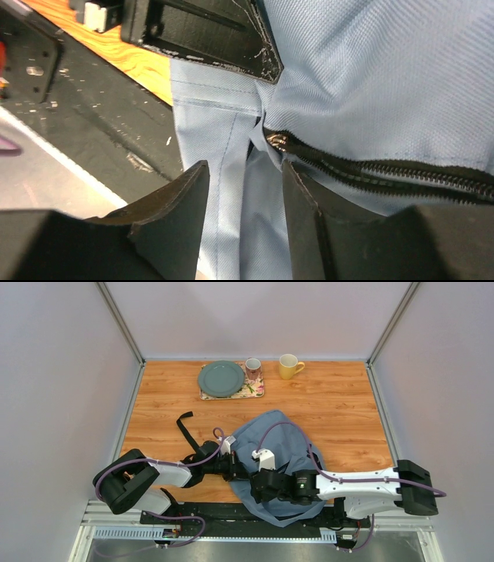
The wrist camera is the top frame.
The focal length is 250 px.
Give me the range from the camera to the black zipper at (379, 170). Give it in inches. 5.3in, roughly.
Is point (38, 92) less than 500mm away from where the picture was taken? Yes
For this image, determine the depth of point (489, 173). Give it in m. 0.116m from the camera.
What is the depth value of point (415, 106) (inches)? The camera is 4.7in from point (415, 106).
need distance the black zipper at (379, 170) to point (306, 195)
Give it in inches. About 2.6in, straight-line.
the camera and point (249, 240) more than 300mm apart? No
